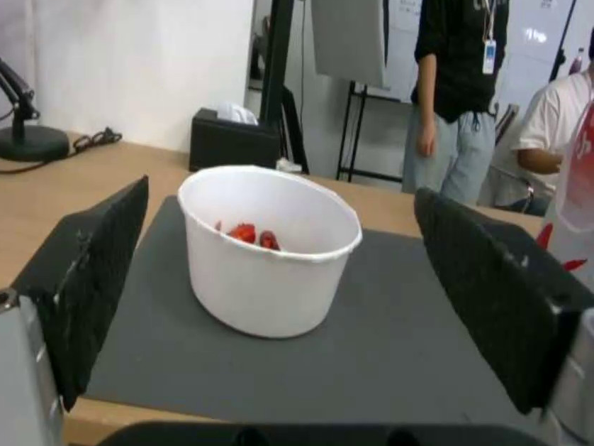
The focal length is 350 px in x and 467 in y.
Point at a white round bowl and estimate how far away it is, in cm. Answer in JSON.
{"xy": [271, 294], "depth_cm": 37.1}
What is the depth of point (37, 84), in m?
0.889
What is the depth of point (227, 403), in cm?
32.8
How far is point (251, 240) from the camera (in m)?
0.538
